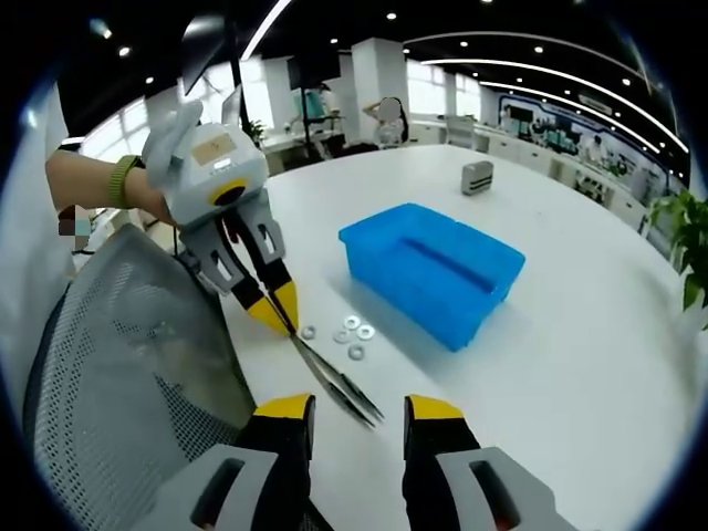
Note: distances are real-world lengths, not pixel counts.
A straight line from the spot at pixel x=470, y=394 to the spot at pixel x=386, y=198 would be 38 cm long.
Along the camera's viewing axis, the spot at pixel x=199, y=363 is 16 cm out.
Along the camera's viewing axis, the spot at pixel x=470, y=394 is 15 cm out.
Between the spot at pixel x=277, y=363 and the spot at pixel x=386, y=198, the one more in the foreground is the spot at pixel x=277, y=363.
